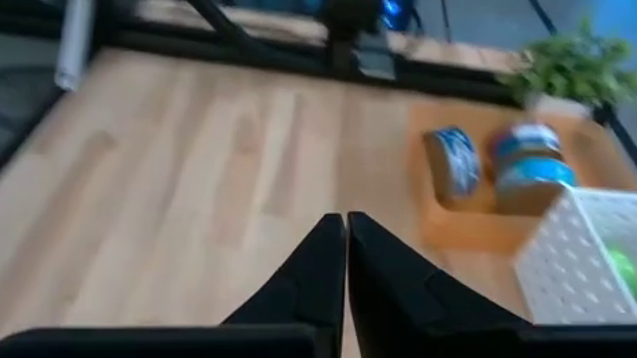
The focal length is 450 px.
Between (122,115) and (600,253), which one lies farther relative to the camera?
(122,115)

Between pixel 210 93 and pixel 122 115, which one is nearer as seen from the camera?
pixel 122 115

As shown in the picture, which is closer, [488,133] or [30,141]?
[30,141]

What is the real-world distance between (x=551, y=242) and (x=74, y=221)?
0.466 meters

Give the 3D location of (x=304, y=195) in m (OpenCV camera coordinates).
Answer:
(-0.017, 0.019, 0.518)

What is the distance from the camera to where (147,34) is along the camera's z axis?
68.4 cm

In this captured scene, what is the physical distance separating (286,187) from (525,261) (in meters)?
0.266

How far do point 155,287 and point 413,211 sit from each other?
0.949 ft

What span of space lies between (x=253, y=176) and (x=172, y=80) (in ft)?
0.731

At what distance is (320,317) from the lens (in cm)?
6.1

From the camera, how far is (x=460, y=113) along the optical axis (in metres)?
0.574

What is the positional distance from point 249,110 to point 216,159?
107 millimetres

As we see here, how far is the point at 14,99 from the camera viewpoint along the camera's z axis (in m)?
1.048

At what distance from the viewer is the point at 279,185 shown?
0.523 metres

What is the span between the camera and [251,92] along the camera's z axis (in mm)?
644

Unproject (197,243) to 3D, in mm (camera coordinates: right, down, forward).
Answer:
(-123, 65, 454)

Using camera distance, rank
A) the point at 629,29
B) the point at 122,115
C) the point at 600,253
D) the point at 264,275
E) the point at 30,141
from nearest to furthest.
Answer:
1. the point at 600,253
2. the point at 264,275
3. the point at 30,141
4. the point at 122,115
5. the point at 629,29

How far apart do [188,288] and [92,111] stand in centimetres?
29.8

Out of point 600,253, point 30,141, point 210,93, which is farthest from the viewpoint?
point 210,93

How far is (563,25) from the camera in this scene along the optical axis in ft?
9.806

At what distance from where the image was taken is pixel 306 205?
1.668ft

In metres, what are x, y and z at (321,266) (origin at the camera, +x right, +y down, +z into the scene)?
(0.001, 0.015, 0.076)

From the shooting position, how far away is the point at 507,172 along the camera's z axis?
50.2 cm
